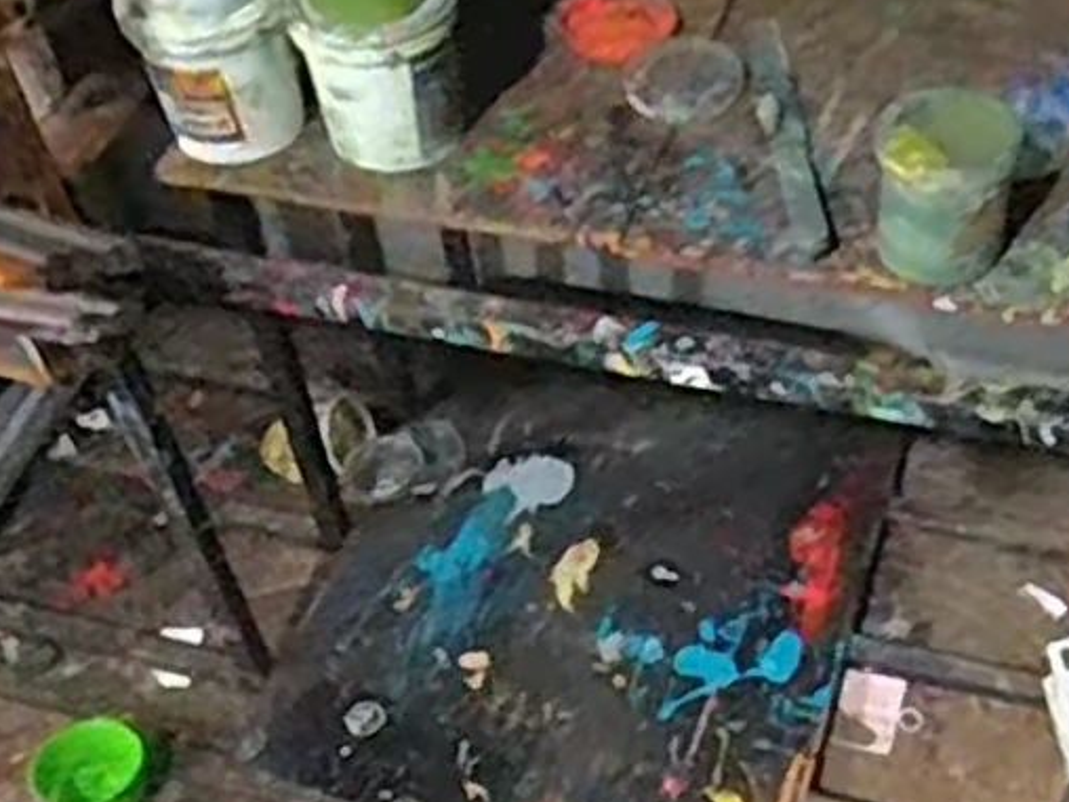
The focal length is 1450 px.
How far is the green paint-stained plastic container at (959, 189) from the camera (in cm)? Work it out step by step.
Edge pixels: (949, 86), (949, 291)
Physical size ≈ 14.4 cm
Apparent size = 291 − 86 = 205 px
Distance = focal length × physical size / apparent size = 1450 × 14.4 / 205 = 101.9 cm
